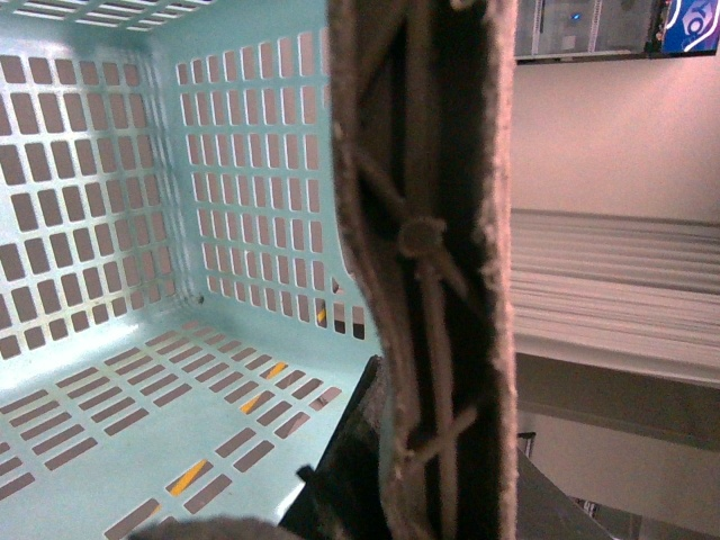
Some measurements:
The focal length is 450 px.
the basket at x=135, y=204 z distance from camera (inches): 13
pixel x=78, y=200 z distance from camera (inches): 11
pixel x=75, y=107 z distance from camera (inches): 11
